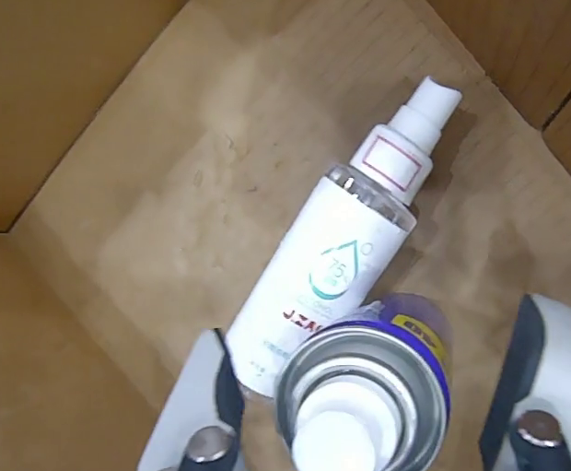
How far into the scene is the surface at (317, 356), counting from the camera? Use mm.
98 millimetres
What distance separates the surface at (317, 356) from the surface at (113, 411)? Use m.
0.159 metres
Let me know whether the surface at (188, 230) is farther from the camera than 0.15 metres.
Yes
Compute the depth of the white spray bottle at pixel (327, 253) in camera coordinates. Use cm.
15.2 centimetres
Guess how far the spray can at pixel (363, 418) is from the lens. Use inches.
3.2 inches
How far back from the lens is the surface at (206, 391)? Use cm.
9.9 centimetres
